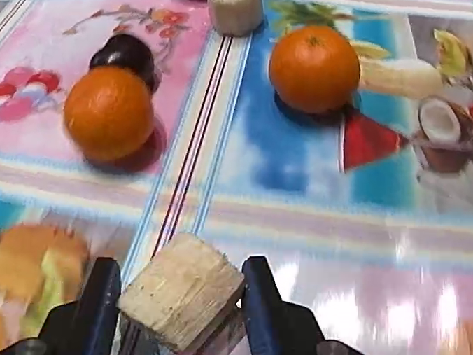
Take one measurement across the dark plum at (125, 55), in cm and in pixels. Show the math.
Actual span ~ 2.5 cm
Edge pixels: (101, 47), (155, 67)
Span in pixels = sqrt((155 - 101)**2 + (67 - 47)**2) = 58 px
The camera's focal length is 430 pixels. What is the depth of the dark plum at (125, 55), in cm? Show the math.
Distance from the camera = focal length * actual span / span in pixels = 430 * 2.5 / 58 = 18.5 cm
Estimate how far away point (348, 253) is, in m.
0.133
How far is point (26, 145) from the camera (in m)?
0.187
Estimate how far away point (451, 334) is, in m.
0.108
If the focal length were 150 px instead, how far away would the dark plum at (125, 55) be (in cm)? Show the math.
Distance from the camera = focal length * actual span / span in pixels = 150 * 2.5 / 58 = 6.5 cm
